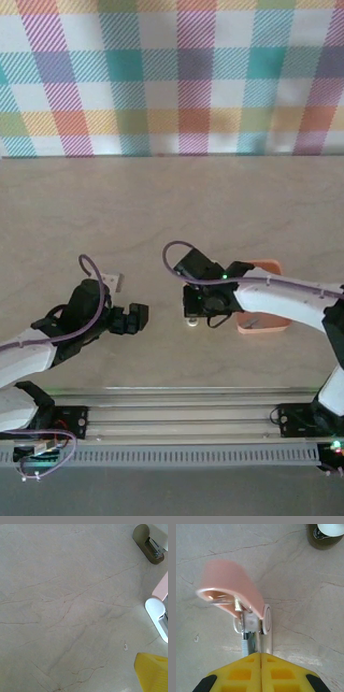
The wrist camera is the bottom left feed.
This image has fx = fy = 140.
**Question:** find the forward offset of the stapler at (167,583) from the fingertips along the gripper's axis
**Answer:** 0.079 m

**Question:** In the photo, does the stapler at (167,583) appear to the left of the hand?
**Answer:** No

